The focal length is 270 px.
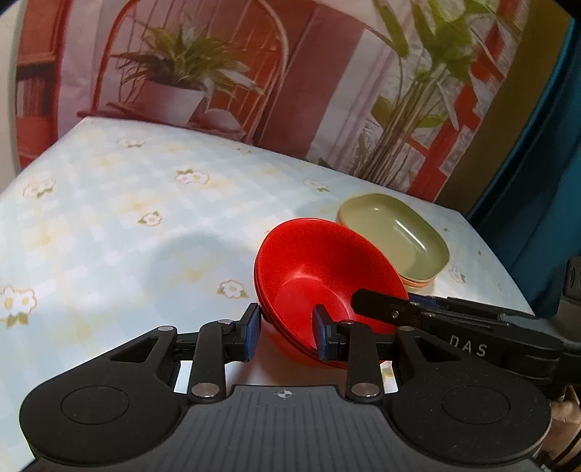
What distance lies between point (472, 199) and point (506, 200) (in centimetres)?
14.2

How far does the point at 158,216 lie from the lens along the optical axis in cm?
25.3

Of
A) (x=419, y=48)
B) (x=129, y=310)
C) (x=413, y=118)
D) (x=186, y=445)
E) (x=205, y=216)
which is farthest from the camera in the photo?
(x=413, y=118)

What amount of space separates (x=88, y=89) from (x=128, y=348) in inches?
25.26

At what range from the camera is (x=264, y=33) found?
40.2 cm

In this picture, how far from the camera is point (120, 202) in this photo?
0.25 metres

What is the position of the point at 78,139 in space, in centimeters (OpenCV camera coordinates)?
(-32.1, -16.5, 30.8)

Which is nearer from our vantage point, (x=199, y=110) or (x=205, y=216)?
(x=205, y=216)

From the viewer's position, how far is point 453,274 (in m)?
0.38

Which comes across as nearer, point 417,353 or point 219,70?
point 417,353

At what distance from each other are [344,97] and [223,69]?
253 millimetres

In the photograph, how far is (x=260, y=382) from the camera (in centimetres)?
16.9

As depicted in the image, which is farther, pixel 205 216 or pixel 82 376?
pixel 205 216

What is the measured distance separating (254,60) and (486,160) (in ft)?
2.27

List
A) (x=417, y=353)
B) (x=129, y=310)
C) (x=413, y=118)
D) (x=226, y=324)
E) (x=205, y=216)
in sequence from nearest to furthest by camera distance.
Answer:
(x=417, y=353) < (x=226, y=324) < (x=129, y=310) < (x=205, y=216) < (x=413, y=118)

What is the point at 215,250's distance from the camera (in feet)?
0.81

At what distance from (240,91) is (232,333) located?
51.5 centimetres

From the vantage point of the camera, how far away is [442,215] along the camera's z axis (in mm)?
589

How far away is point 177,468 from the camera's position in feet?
0.11

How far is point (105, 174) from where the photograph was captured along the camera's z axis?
27.2 cm

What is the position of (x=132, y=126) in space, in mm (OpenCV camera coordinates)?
(-267, -208, 389)

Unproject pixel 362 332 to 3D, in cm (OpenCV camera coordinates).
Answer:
(2.9, 3.2, 9.6)

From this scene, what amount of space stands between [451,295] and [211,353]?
372 mm
